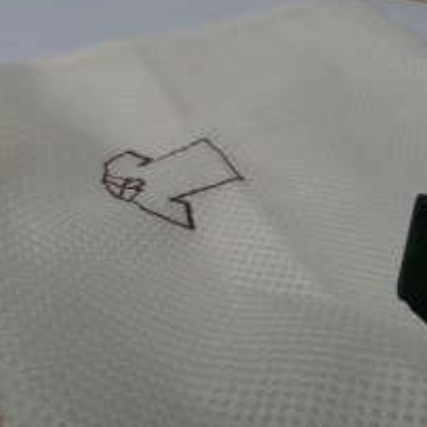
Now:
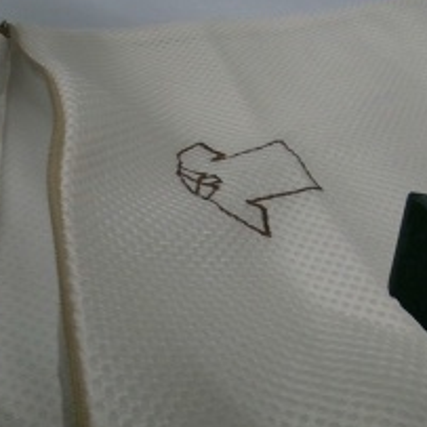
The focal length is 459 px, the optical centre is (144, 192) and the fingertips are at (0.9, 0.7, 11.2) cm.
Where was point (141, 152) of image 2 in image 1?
[63, 165]
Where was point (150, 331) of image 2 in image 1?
[63, 325]
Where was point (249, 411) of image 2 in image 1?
[163, 389]
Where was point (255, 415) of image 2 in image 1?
[170, 392]
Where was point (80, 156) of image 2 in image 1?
out of view
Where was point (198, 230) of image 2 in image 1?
[118, 230]
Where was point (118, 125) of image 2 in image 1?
[37, 142]
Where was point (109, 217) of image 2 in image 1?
[25, 227]
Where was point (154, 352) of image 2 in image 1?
[66, 344]
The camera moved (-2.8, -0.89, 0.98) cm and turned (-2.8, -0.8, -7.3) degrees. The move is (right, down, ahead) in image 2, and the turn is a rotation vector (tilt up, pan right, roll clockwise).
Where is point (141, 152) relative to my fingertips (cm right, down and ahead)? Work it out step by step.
Match in image 1: (63, 165)
Lens distortion: small
With the camera's turn undone = (63, 165) rotated by (2.8, 0.8, 7.3) degrees = (75, 133)
Parallax in x = 75 - 141 = -66 px
Pixels from centre = 75 - 144 = -69 px
Depth = (focal length * move right - pixels from centre * move ahead) / parallax = (459 * (-2.8) - (-69) * 0.98) / (-66) = (-1285.2 - (-67.62)) / (-66) = -1217.58 / (-66) = 18.4 cm
Right of the camera = (x - centre x) * depth / focal length = (141 - 144) * 18.4 / 459 = -0.1 cm
Down from the camera = (y - centre y) * depth / focal length = (152 - 192) * 18.4 / 459 = -1.6 cm
From the fingertips = (right, down, depth) - fingertips = (-0.1, -1.6, 18.4) - (0.9, 0.7, 11.2) = (-1.0, -2.3, 7.2) cm
If I closed now, would that point be between the fingertips? no
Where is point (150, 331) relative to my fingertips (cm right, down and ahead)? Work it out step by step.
Match in image 1: (63, 325)
Lens distortion: small
With the camera's turn undone = (63, 325) rotated by (2.8, 0.8, 7.3) degrees = (56, 290)
Parallax in x = 56 - 150 = -94 px
Pixels from centre = 56 - 144 = -88 px
Depth = (focal length * move right - pixels from centre * move ahead) / parallax = (459 * (-2.8) - (-88) * 0.98) / (-94) = (-1285.2 - (-86.24)) / (-94) = -1198.96 / (-94) = 12.8 cm
Right of the camera = (x - centre x) * depth / focal length = (150 - 144) * 12.8 / 459 = 0.2 cm
Down from the camera = (y - centre y) * depth / focal length = (331 - 192) * 12.8 / 459 = 3.9 cm
From the fingertips = (right, down, depth) - fingertips = (0.2, 3.9, 12.8) - (0.9, 0.7, 11.2) = (-0.7, 3.2, 1.6) cm
If I closed now, would that point be between the fingertips? no
